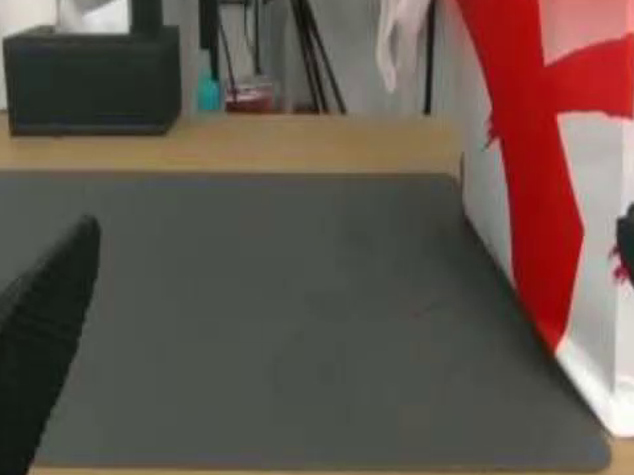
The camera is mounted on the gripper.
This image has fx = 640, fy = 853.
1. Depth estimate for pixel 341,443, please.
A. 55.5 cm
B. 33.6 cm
B
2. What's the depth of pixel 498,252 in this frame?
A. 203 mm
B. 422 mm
B
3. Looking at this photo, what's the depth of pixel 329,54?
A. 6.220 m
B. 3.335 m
B
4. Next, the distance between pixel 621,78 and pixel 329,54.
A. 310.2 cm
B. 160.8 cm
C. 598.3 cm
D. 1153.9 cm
A
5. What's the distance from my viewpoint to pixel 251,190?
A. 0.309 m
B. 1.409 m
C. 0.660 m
C
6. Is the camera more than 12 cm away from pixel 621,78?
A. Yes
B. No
A
